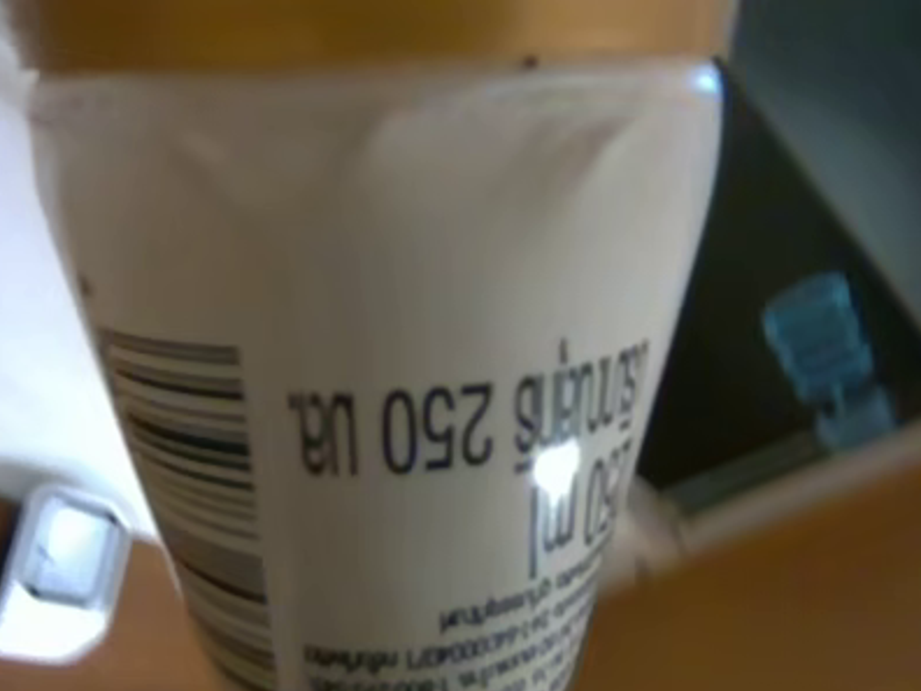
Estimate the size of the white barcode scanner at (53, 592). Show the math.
Actual span ≈ 13.9 cm
Edges: (25, 659), (96, 496)
Apparent span = √((96 − 25)² + (659 − 496)²) = 178 px
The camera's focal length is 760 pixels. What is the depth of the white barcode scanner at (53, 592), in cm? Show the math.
Distance from the camera = focal length × actual span / apparent span = 760 × 13.9 / 178 = 59.3 cm
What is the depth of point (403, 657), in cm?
6.4
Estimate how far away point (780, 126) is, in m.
0.598
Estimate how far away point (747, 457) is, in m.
1.028
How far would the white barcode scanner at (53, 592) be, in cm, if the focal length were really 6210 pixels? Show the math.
Distance from the camera = focal length × actual span / apparent span = 6210 × 13.9 / 178 = 484.9 cm
